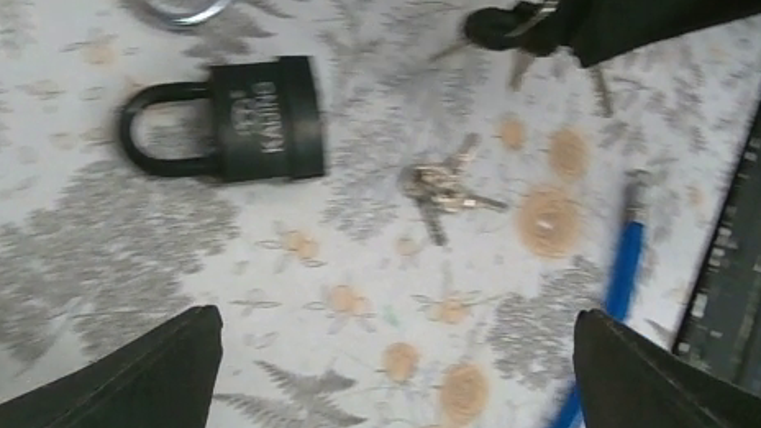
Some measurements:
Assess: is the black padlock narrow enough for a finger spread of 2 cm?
No.
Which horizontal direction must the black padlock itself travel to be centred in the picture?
Right.
